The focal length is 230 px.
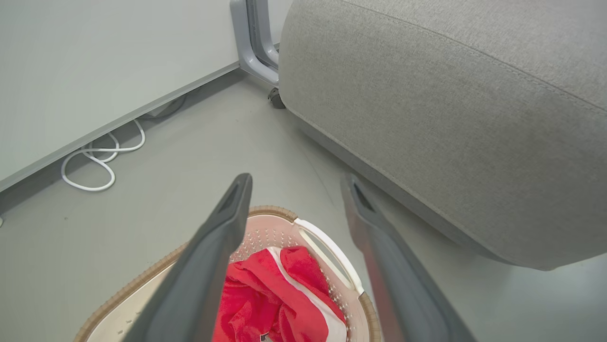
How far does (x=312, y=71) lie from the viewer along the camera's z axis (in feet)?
1.276

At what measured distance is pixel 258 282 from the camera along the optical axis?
30.3cm

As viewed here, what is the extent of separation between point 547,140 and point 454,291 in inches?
12.09

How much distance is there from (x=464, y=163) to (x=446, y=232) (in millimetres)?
160

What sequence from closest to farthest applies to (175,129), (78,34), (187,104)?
1. (78,34)
2. (175,129)
3. (187,104)

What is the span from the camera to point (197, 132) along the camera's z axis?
2.012 ft

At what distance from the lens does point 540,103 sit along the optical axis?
219 mm

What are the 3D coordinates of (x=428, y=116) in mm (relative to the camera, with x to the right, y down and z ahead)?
(157, -59, 289)

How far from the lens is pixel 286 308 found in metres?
0.271

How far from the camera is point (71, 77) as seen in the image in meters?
0.415

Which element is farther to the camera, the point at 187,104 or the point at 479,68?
the point at 187,104

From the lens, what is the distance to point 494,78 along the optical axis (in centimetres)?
23.7

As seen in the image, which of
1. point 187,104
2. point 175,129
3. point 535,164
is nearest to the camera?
point 535,164

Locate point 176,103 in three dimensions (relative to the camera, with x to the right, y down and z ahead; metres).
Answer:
(-0.350, -0.164, 0.629)

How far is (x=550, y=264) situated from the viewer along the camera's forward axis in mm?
290

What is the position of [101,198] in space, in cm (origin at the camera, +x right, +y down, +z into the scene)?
(-44.1, 7.7, 48.9)

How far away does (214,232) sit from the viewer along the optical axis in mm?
75

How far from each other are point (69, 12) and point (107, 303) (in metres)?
0.462

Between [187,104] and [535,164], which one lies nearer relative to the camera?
[535,164]

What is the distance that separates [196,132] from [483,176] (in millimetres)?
613

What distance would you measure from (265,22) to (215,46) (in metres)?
0.175

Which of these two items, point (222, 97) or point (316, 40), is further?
point (222, 97)

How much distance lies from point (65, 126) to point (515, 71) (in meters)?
0.736
